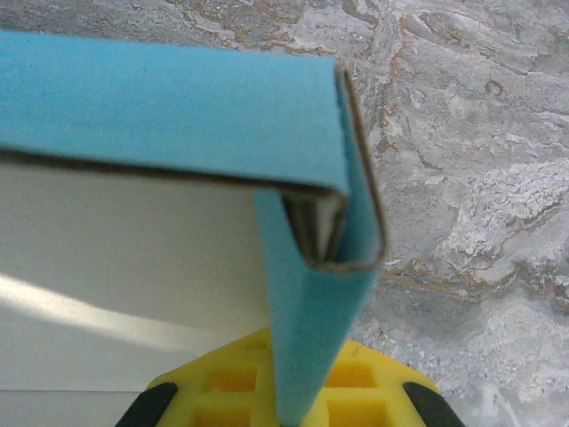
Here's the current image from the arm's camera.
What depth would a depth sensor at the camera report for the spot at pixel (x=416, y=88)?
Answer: approximately 21.7 cm
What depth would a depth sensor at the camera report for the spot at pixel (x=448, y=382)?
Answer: approximately 18.6 cm
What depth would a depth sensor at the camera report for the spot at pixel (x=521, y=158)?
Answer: approximately 22.8 cm
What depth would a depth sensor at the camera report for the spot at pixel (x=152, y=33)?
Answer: approximately 18.2 cm
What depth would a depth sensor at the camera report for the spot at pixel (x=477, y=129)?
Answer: approximately 22.3 cm
